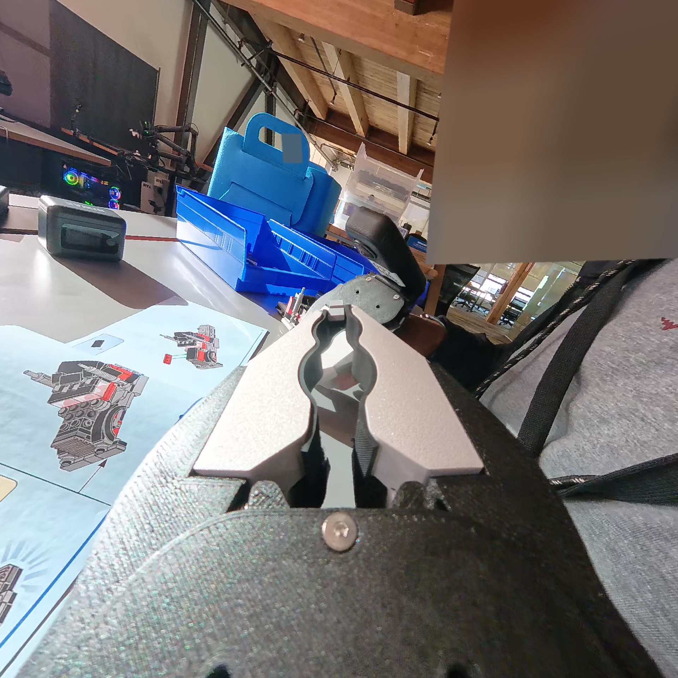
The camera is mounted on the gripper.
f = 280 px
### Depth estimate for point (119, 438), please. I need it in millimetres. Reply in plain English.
The range from the camera to point (119, 438) is 149mm.

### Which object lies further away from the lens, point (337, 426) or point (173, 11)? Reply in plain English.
Seen from the camera, of point (337, 426) and point (173, 11) the further one is point (173, 11).

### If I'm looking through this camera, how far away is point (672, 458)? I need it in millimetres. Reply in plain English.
In this image, the depth of point (672, 458) is roughly 141mm.

